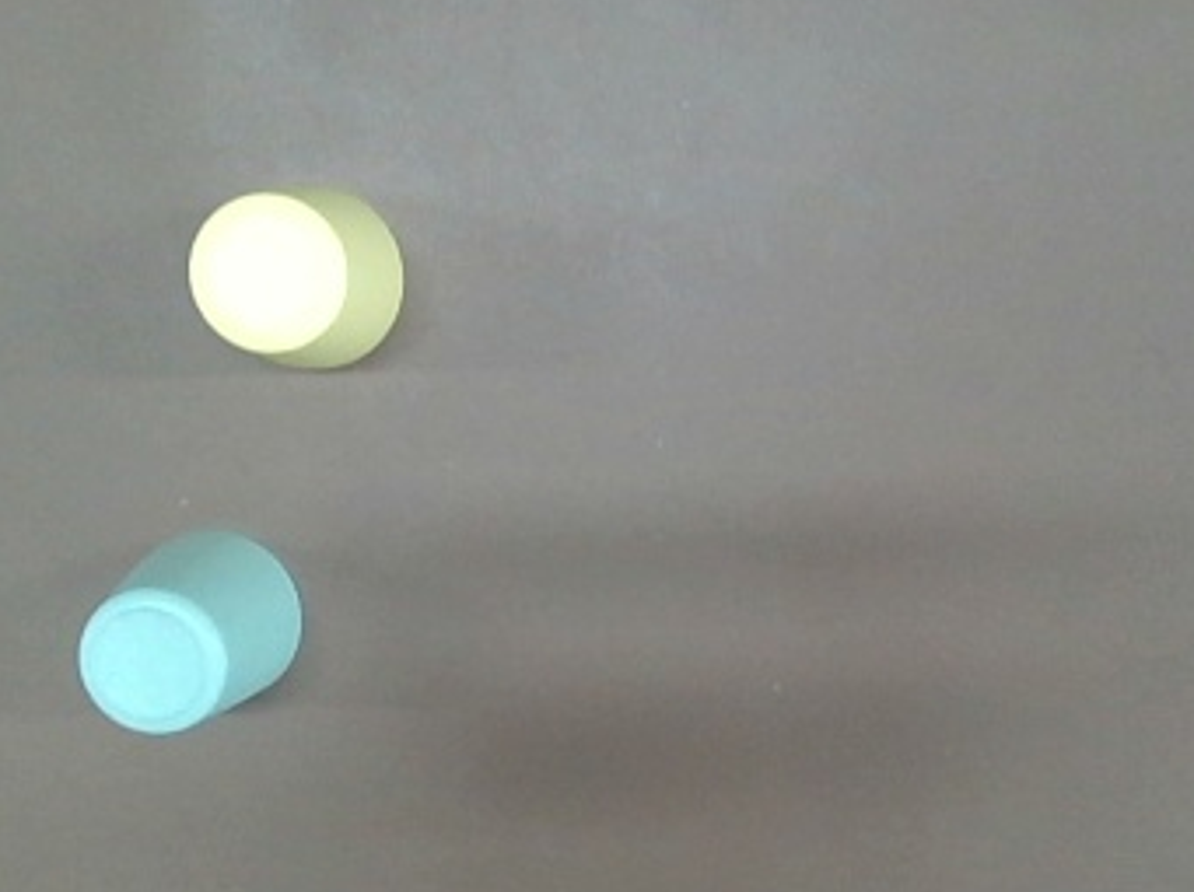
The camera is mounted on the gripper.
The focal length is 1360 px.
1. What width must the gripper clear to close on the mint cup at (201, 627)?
~2.6 inches
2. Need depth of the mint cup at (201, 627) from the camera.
~19.7 inches
